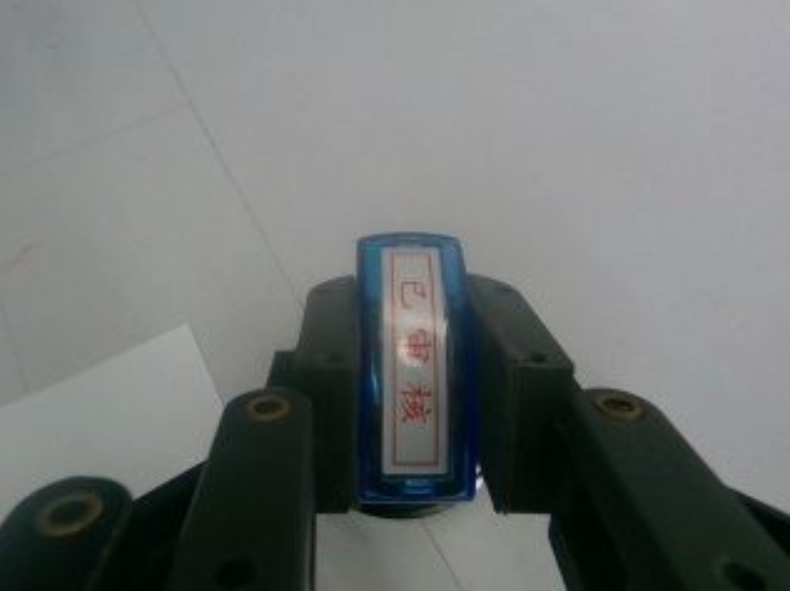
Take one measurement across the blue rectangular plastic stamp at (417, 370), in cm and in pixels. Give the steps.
Physical size: about 4.8 cm
Edge pixels: (417, 235), (417, 502)
Size in pixels = 502 - 235 = 267 px
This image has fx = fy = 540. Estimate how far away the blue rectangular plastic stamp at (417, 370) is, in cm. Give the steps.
Distance = focal length * physical size / size in pixels = 540 * 4.8 / 267 = 9.7 cm
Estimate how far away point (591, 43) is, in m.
0.251
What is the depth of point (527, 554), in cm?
15.7
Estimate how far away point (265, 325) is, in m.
0.187
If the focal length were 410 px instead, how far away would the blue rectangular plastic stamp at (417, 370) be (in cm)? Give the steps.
Distance = focal length * physical size / size in pixels = 410 * 4.8 / 267 = 7.4 cm
